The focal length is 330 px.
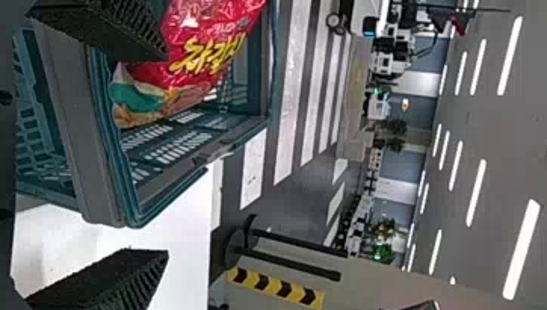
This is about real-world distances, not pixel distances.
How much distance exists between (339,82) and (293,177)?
2390 mm

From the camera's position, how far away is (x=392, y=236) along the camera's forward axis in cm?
1053.8

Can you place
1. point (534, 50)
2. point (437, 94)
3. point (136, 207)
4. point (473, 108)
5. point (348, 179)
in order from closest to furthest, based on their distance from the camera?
point (136, 207) → point (534, 50) → point (473, 108) → point (348, 179) → point (437, 94)

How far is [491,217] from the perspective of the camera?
4725 millimetres

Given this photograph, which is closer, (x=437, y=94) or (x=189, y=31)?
(x=189, y=31)

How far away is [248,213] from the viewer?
9.467 ft

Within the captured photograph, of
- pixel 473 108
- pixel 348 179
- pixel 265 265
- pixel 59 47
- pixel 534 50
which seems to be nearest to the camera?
pixel 59 47

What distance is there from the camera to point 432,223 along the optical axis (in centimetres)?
934.4

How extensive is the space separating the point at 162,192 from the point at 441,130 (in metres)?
12.16

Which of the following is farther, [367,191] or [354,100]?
[367,191]

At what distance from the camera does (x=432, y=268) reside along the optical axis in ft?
26.94

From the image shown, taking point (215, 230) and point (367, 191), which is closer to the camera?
point (215, 230)

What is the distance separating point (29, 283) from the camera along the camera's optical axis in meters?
0.36

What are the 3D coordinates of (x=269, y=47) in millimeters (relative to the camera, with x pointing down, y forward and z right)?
(-151, 463, -5)

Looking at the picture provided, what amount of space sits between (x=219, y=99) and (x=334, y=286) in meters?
2.42

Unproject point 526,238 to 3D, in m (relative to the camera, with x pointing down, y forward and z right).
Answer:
(0.929, 3.477, 2.821)

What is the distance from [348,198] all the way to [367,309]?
8518mm

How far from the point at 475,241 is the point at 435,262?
2.97 m

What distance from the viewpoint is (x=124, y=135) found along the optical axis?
415 millimetres

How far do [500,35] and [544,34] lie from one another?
2.24 metres

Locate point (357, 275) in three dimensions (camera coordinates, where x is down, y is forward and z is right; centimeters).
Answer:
(103.5, 275.8, 71.8)

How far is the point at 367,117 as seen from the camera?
898.8cm

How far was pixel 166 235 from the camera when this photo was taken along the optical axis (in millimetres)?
571
